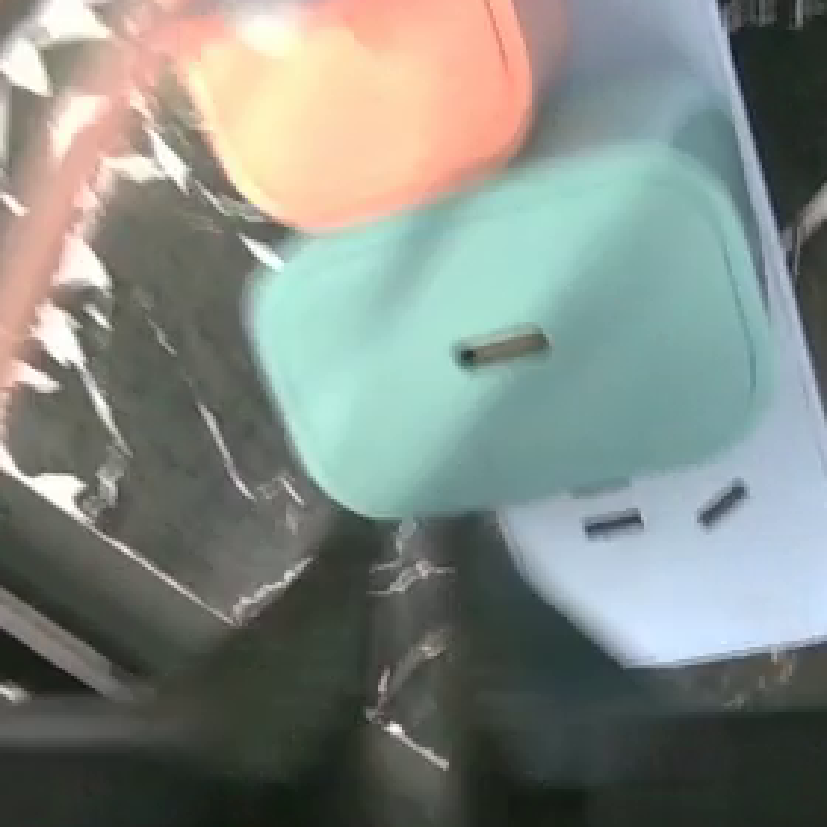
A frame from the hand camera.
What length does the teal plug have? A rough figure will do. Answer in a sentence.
Measured end to end, the teal plug is approximately 0.04 metres.
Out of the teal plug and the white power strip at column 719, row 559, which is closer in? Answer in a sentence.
The teal plug and the white power strip at column 719, row 559 differ in depth, and the closer of them is the teal plug.
